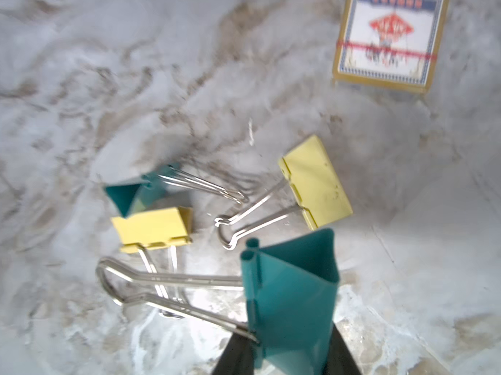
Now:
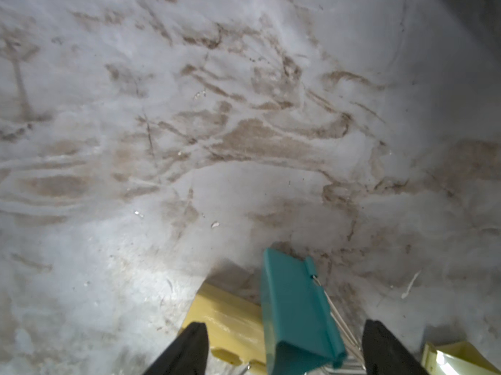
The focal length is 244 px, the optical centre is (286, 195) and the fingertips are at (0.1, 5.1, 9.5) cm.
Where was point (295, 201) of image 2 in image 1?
[150, 137]
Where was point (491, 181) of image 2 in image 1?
[257, 26]
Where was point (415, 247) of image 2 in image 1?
[237, 107]
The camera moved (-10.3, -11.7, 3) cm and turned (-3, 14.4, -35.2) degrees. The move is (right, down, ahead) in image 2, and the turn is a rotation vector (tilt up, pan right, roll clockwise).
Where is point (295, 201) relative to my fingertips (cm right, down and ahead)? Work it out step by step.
Match in image 1: (150, 137)
Lens distortion: small
Corrected for the turn = (150, 137) rotated by (3, -14.4, 35.2) degrees = (134, 11)
Shift in y = 11 − 201 = -190 px
Pixels from centre = 11 − 195 = -184 px
Depth = (focal length × move down − pixels from centre × move ahead) ÷ shift = (244 × (-11.7) − (-184) × 3) ÷ (-190) = (-2854.8 − (-552)) ÷ (-190) = -2302.8 ÷ (-190) = 12.1 cm
Right of the camera = (x − centre x) × depth ÷ focal length = (295 − 286) × 12.1 ÷ 244 = 0.4 cm
Down from the camera = (y − centre y) × depth ÷ focal length = (201 − 195) × 12.1 ÷ 244 = 0.3 cm
From the fingertips = (right, down, depth) − fingertips = (0.4, 0.3, 12.1) − (0.1, 5.1, 9.5) = (0.3, -4.8, 2.6) cm
Would closing now pinch that exact spot? no
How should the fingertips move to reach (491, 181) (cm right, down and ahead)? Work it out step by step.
Match in image 1: (257, 26)
Lens distortion: small
Corrected for the turn = (257, 26) rotated by (3, -14.4, 35.2) degrees = (308, 2)
Shift in x = 308 − 491 = -183 px
Pixels from centre = 308 − 286 = 22 px
Depth = (focal length × move right − pixels from centre × move ahead) ÷ shift = (244 × (-10.3) − 22 × 3) ÷ (-183) = (-2513.2 − 66) ÷ (-183) = -2579.2 ÷ (-183) = 14.1 cm
Right of the camera = (x − centre x) × depth ÷ focal length = (491 − 286) × 14.1 ÷ 244 = 11.8 cm
Down from the camera = (y − centre y) × depth ÷ focal length = (181 − 195) × 14.1 ÷ 244 = -0.8 cm
From the fingertips = (right, down, depth) − fingertips = (11.8, -0.8, 14.1) − (0.1, 5.1, 9.5) = (11.7, -5.9, 4.6) cm
Would closing now pinch that exact spot? no
